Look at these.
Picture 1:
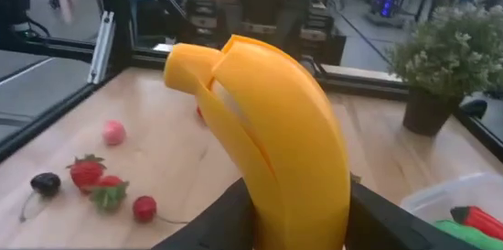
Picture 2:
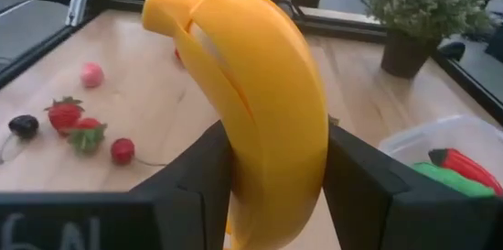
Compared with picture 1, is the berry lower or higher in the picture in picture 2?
Higher
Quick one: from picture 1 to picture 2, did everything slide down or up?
Up
